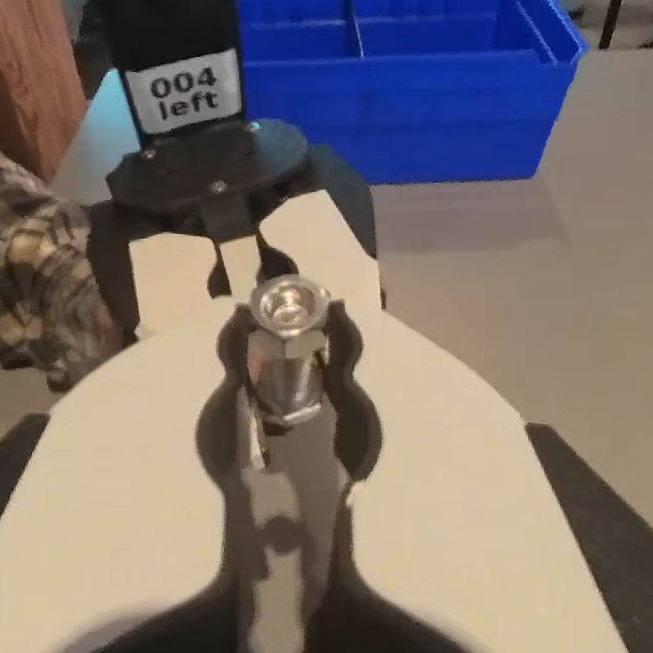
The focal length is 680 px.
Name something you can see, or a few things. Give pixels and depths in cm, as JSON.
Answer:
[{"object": "blue divided bin", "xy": [397, 108], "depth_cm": 47.5}]

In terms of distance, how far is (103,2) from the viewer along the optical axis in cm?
20.9

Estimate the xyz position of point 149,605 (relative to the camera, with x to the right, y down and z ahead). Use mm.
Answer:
(-18, 29, 66)

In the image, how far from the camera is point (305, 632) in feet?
0.918

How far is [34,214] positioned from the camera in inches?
14.78

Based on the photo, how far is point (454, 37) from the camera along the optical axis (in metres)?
0.637

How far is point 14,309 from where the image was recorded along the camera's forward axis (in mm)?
368

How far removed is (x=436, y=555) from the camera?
0.075 m

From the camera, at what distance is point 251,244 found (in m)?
0.238

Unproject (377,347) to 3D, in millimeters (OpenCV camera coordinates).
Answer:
(8, 4, 111)

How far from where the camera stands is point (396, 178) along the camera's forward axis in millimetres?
522
